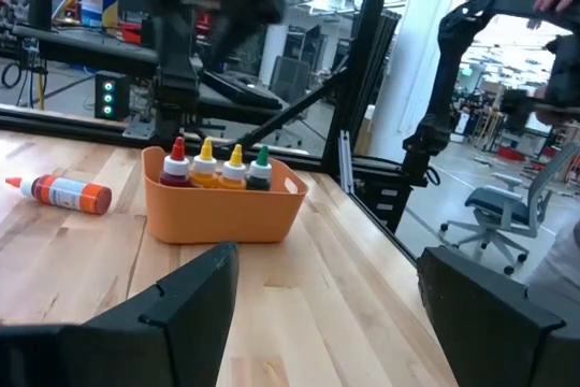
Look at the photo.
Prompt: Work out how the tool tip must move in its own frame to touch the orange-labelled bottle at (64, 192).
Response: Left by 0.303 m, down by 0.086 m, forward by 0.305 m.

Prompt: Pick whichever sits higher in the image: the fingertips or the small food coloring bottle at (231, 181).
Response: The small food coloring bottle at (231, 181).

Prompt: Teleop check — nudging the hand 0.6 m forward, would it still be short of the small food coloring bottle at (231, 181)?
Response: Nope.

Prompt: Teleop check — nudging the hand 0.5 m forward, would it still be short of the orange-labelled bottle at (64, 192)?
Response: Nope.

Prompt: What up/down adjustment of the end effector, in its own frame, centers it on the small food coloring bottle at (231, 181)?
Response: Down by 0.080 m.

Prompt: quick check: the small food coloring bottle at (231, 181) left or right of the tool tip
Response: Left.

